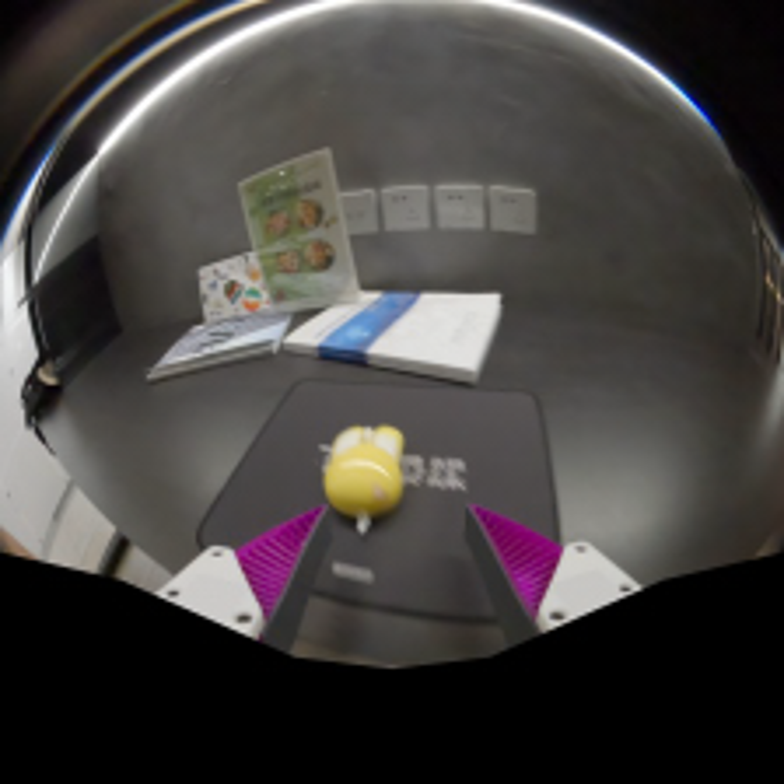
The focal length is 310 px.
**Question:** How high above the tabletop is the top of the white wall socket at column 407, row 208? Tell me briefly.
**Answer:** It reaches 9.0 in.

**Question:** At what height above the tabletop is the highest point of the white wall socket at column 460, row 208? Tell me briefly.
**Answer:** It reaches 8.9 in.

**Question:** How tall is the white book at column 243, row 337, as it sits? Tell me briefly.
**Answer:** I'd say 1.0 in.

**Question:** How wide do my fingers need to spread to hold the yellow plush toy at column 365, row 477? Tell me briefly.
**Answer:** Best guess: 2.2 in.

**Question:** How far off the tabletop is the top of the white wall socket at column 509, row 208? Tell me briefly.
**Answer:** Its top is 9.0 in up.

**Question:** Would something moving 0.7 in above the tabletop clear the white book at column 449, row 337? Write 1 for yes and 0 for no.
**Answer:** 0

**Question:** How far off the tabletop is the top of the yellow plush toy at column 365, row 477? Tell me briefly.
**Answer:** Its top is 1.9 in up.

